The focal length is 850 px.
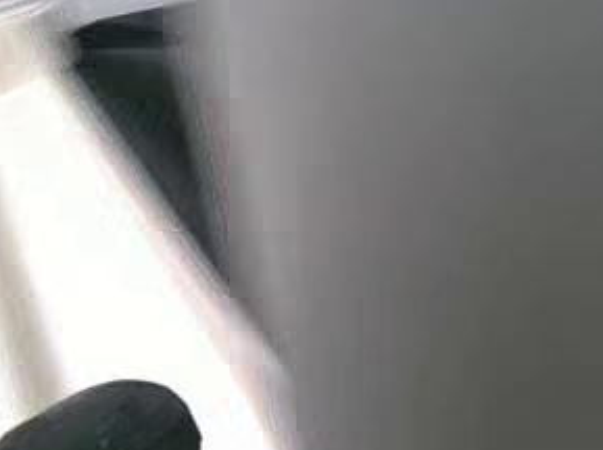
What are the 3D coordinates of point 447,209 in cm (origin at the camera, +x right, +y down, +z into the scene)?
(0.8, -0.1, 4.8)

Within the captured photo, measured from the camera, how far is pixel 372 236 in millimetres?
50

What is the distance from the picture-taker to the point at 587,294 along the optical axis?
0.157ft

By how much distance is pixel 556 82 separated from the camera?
0.144 ft

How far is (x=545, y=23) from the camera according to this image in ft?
0.141

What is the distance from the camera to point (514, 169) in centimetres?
4.6

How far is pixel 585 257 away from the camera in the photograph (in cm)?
4.7

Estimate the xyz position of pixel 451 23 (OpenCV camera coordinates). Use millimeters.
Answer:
(8, -10, 44)

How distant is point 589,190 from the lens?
1.79 inches

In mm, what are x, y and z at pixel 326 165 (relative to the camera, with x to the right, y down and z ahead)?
(2, -3, 50)

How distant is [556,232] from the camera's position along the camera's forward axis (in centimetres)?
4.7

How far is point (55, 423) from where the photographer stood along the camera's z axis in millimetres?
82
